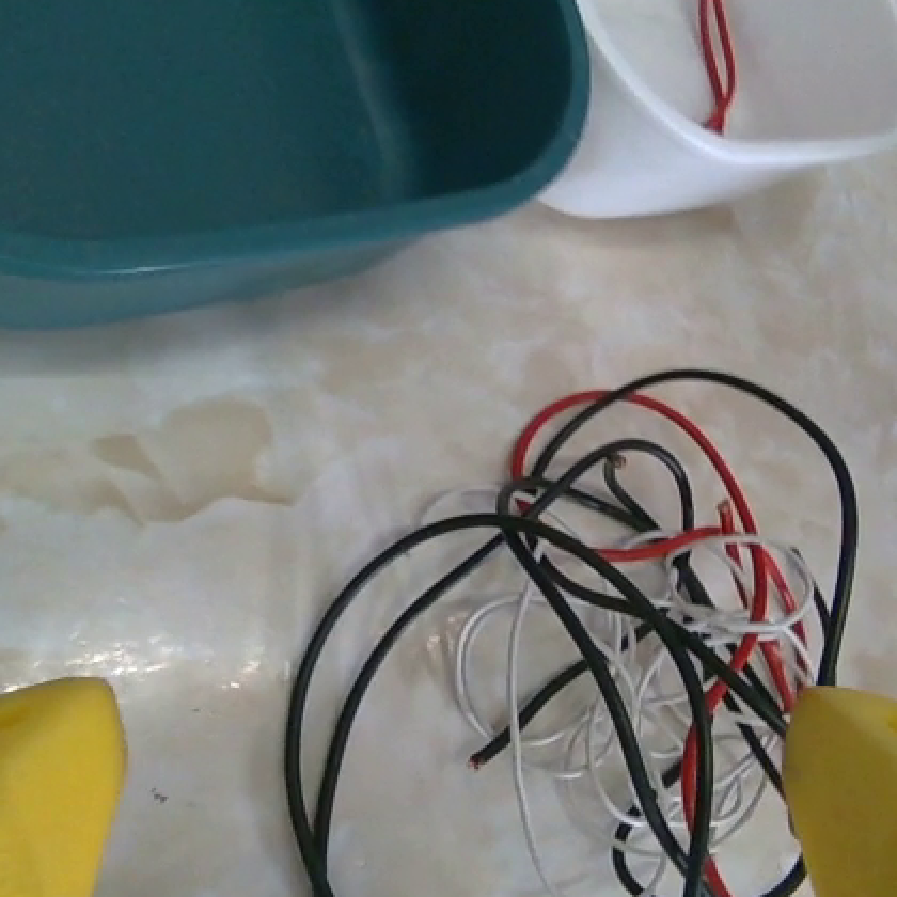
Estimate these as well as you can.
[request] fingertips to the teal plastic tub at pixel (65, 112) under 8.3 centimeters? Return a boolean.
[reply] false
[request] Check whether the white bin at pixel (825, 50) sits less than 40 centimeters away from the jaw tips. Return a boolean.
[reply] true
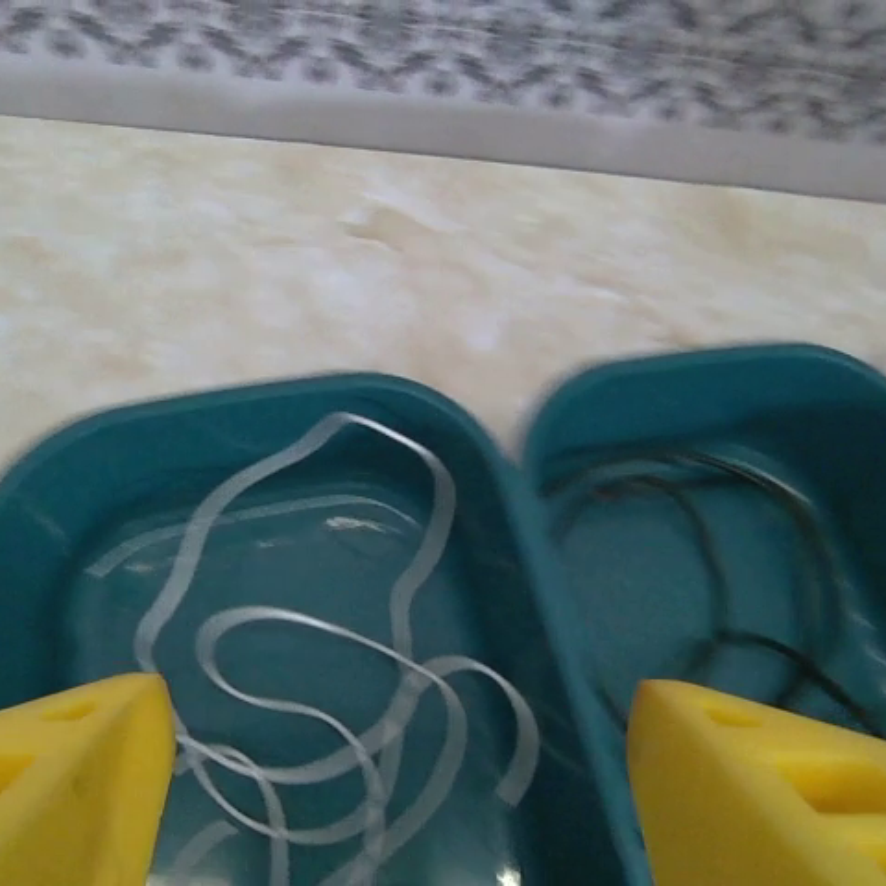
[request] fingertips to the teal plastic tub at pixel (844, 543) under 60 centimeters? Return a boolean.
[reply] true
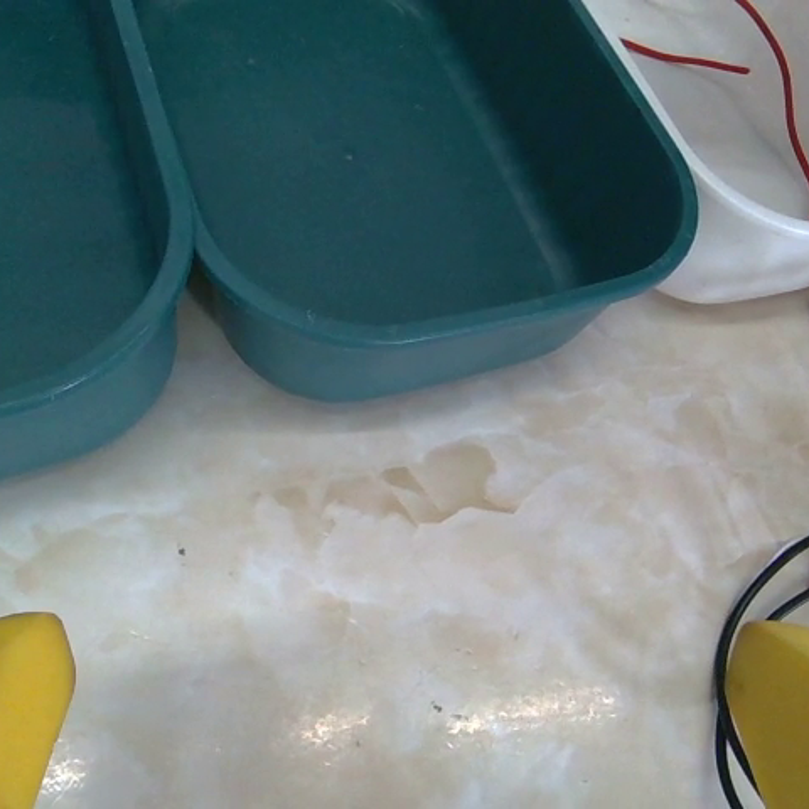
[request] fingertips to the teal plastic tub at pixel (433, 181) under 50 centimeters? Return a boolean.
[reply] true
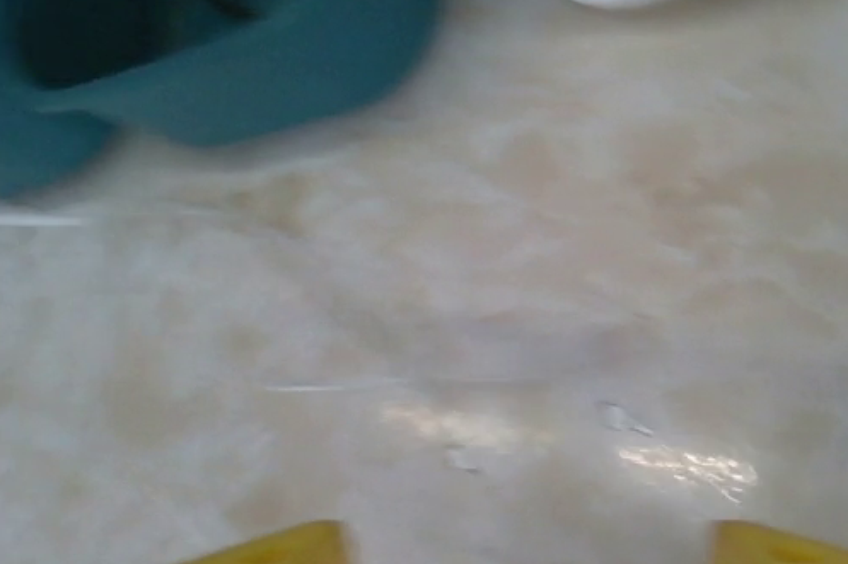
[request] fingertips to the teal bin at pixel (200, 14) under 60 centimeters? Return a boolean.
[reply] true
